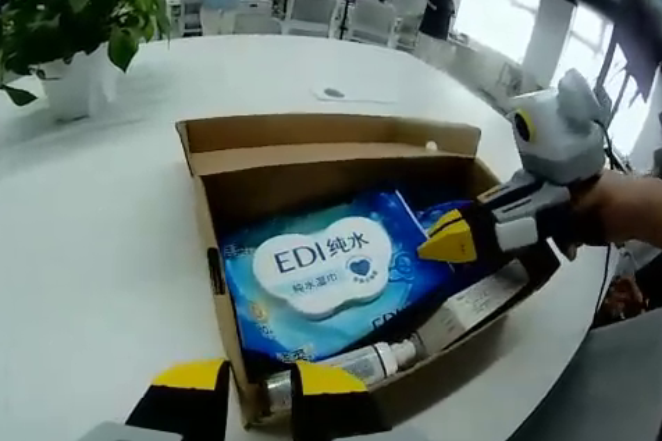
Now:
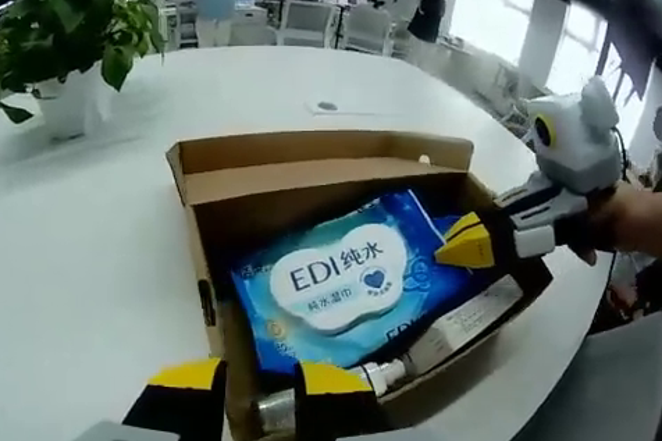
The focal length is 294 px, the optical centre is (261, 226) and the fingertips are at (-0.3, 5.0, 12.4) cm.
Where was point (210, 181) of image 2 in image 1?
[216, 158]
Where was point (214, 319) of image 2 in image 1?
[223, 288]
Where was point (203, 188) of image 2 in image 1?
[209, 164]
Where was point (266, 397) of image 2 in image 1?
[270, 376]
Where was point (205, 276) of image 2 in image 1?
[214, 244]
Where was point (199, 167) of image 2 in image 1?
[204, 147]
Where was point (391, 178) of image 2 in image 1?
[400, 158]
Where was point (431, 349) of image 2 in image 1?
[442, 329]
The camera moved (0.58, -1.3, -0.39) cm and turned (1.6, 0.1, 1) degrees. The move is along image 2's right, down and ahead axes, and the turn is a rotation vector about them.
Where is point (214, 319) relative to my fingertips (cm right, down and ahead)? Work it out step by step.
Same point in image 1: (223, 288)
Lens distortion: too large to triangulate
Depth by eye ≈ 15.5 cm
Right of the camera ≈ -2.6 cm
Down from the camera ≈ 5.1 cm
Offset = (right, down, depth) − fingertips = (-2.6, 5.1, 15.5) − (-0.3, 5.0, 12.4) = (-2.3, 0.1, 3.1) cm
Between the fingers? no
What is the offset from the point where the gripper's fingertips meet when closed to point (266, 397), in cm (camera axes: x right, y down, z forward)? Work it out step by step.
Same point in image 1: (270, 376)
Lens distortion: too large to triangulate
Depth by eye ≈ 17.2 cm
Right of the camera ≈ 0.3 cm
Down from the camera ≈ 11.3 cm
Offset = (right, down, depth) − fingertips = (0.3, 11.3, 17.2) − (-0.3, 5.0, 12.4) = (0.6, 6.3, 4.8) cm
Between the fingers? no
